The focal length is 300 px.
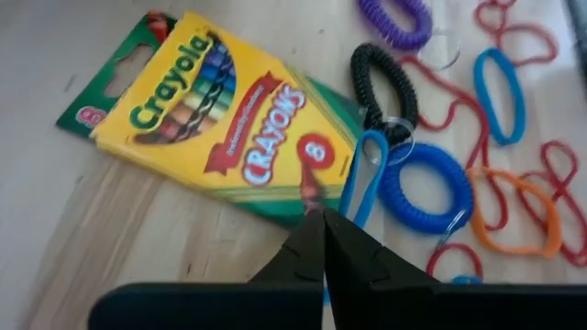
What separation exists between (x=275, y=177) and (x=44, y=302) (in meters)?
0.087

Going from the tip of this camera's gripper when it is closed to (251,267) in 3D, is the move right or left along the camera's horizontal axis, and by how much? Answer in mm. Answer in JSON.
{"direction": "left", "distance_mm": 28}

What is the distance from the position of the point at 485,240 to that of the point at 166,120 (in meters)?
0.170

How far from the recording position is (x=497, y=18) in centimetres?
24.0

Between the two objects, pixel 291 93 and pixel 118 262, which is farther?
pixel 291 93

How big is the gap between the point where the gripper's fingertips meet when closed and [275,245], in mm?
27

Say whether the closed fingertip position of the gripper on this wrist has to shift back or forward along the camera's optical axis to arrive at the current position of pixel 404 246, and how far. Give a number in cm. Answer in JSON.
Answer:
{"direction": "forward", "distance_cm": 3.5}

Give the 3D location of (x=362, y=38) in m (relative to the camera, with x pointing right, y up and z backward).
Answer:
(0.041, 0.078, -0.180)

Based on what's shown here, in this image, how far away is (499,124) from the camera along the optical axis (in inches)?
7.49

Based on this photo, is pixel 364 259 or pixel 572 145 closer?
pixel 364 259

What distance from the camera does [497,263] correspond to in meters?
0.161

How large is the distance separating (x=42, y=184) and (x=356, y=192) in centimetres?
12.5

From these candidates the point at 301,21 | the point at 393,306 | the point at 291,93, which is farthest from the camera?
the point at 301,21

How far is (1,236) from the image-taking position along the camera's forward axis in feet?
0.316

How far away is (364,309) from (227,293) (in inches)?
1.51

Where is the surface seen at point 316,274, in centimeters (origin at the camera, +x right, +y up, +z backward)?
(0.4, -2.2, -6.1)

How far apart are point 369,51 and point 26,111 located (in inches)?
6.36

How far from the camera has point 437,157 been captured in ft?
0.526

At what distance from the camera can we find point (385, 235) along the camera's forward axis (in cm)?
14.3

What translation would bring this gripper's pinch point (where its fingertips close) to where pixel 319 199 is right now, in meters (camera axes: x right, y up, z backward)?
(0.000, 0.006, -0.016)

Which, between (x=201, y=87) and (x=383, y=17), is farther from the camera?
(x=383, y=17)

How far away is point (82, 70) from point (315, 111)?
99 mm

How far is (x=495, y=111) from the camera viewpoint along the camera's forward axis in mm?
199

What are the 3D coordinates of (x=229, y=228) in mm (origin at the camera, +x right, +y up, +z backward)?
(-27, -25, -121)

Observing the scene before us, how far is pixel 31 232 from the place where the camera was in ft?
0.325

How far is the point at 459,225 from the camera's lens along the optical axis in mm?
152

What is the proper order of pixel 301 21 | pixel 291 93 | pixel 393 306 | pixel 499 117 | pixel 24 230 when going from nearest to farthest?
pixel 393 306 → pixel 24 230 → pixel 291 93 → pixel 301 21 → pixel 499 117
